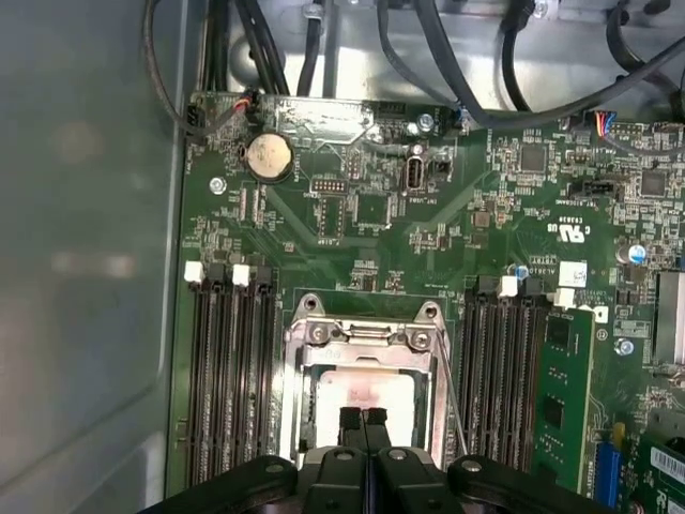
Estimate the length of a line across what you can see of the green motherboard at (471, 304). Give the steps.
Physical span ≈ 22.5 cm
Opposite edges: (178, 293), (663, 312)
Span in pixels = √((663 − 178)² + (312 − 293)²) = 485 px
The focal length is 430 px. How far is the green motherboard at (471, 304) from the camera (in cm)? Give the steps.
Distance = focal length × physical span ÷ span in pixels = 430 × 22.5 ÷ 485 = 19.9 cm
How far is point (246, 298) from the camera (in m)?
0.194
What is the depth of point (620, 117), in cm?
20.8
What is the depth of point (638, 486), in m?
0.176
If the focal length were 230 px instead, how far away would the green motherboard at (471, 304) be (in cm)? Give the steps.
Distance = focal length × physical span ÷ span in pixels = 230 × 22.5 ÷ 485 = 10.7 cm
